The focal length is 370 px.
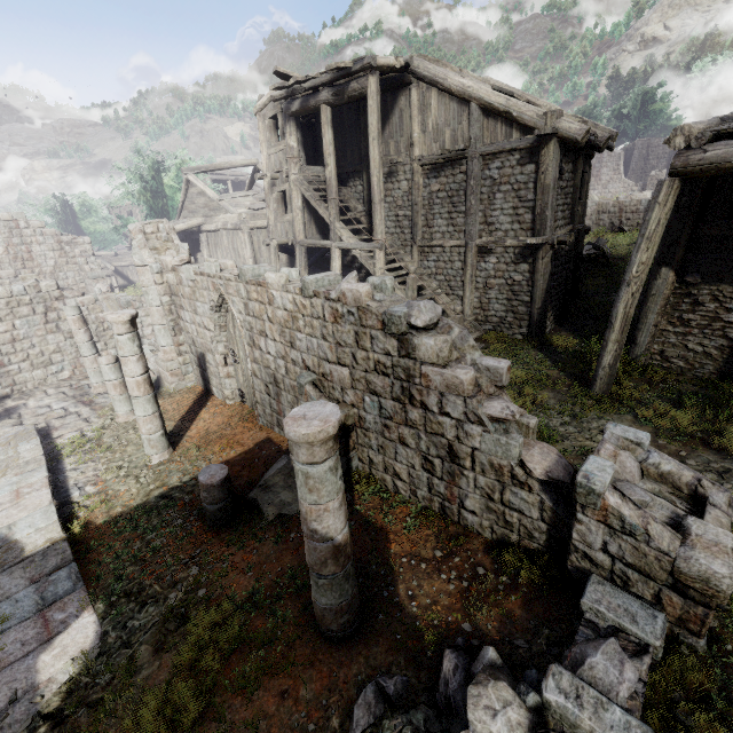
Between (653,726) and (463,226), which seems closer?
(653,726)

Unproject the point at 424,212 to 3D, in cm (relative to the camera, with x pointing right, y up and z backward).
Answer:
(224, 598, -1422)

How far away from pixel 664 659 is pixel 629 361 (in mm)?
7719

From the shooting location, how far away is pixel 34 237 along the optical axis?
20938 millimetres

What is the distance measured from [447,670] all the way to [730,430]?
7.30m

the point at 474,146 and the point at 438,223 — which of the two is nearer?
the point at 474,146

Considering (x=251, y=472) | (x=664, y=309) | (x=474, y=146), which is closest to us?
(x=251, y=472)

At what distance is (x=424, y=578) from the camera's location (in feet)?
17.7

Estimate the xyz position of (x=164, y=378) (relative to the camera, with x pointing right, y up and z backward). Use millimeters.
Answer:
(-7416, -441, -13445)

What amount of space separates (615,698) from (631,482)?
226 centimetres

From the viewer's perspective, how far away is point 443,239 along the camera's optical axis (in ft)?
45.6

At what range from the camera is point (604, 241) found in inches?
749

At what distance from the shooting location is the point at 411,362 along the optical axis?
5.77 meters

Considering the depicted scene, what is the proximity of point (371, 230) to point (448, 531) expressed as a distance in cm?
1309

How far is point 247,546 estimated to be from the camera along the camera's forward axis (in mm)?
6520

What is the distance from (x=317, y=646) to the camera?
467cm

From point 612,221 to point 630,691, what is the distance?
3325 cm

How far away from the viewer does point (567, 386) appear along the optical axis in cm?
981

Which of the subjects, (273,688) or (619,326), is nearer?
(273,688)

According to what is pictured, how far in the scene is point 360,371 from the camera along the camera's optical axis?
6734 mm

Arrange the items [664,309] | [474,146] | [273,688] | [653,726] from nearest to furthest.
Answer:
[653,726]
[273,688]
[664,309]
[474,146]

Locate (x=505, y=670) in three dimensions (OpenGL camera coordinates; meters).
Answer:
(1.47, -3.22, -3.88)

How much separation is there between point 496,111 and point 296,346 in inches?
391
